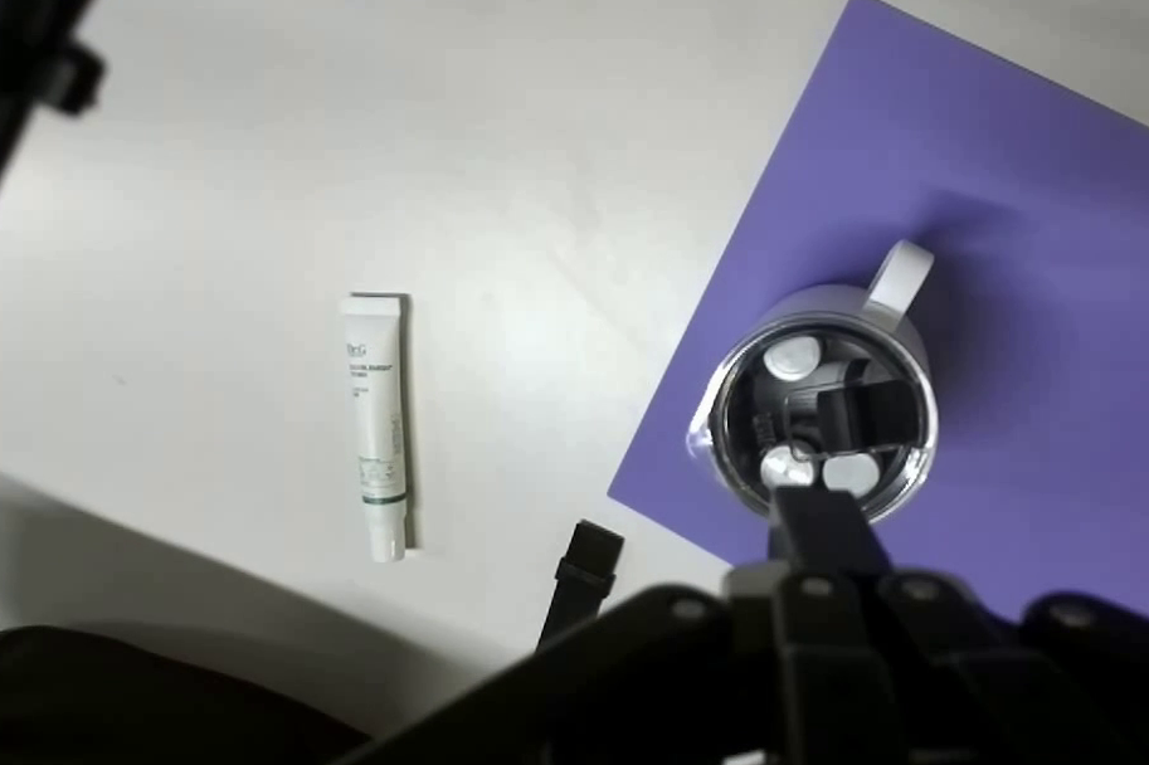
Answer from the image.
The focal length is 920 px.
<question>narrower than 1 centimetre, the black slider?</question>
<answer>no</answer>
<question>How long is the black slider, as best you can tell? Answer in cm. A rough figure will do.</question>
<answer>about 4 centimetres</answer>
<question>How far away from the viewer does the black slider sit? Answer in cm. A rough figure will do.</question>
<answer>about 34 centimetres</answer>
<question>What's the 3D distance the white tube at x=380, y=418 to the black slider at x=868, y=418? Answer in cm. A rough figure will do.</question>
<answer>about 26 centimetres</answer>
